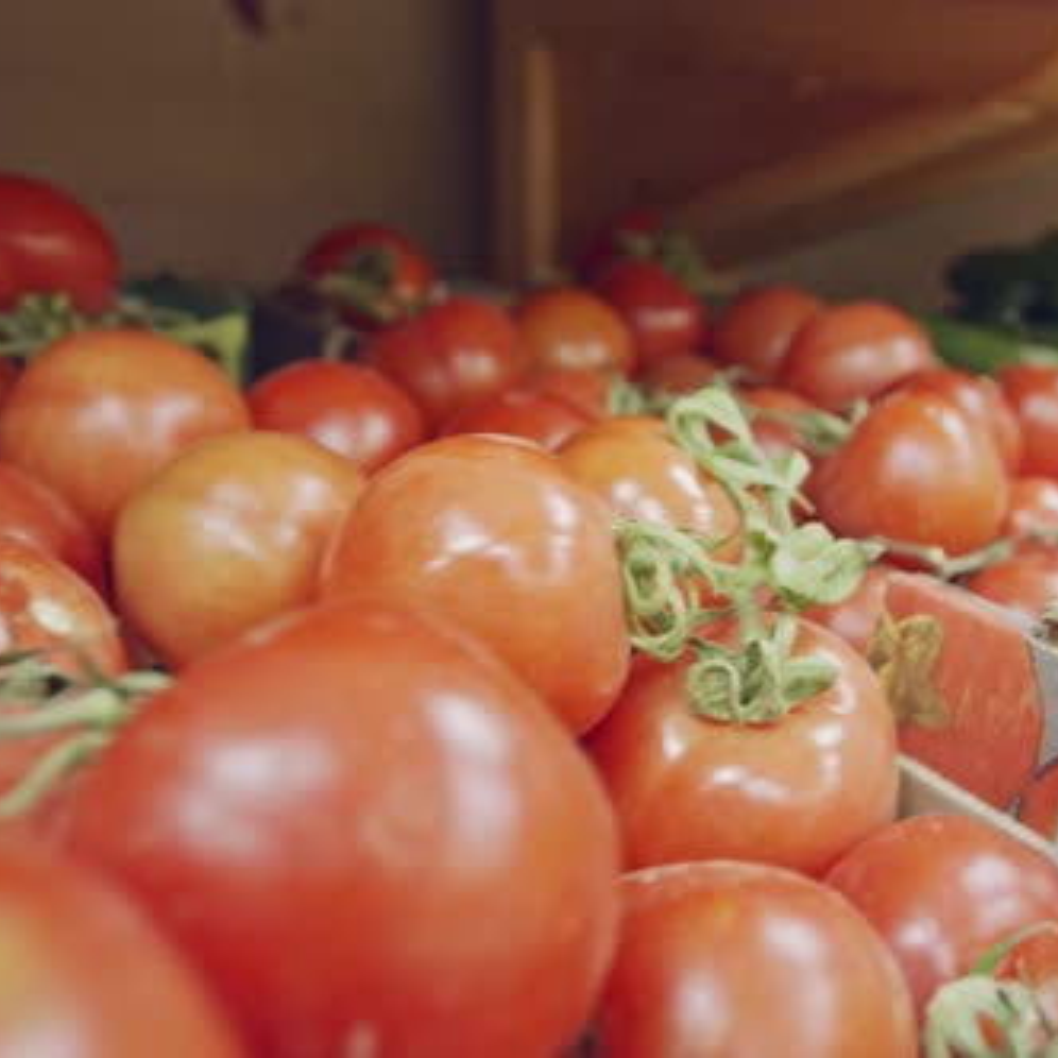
In reality, the ripe red tomato at pixel (750, 766) is 6.7 centimetres wide.
